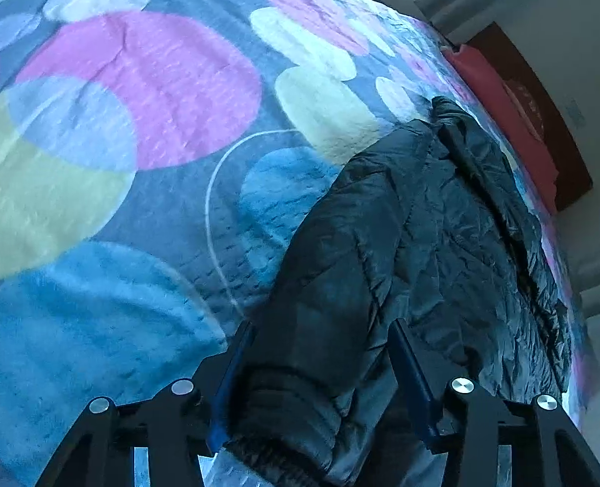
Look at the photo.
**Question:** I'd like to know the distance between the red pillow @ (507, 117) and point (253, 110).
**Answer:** 1452 mm

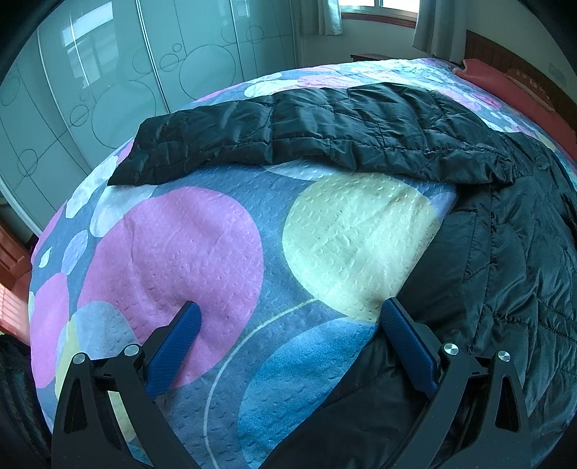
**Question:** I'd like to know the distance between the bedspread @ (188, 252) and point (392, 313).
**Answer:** 117 mm

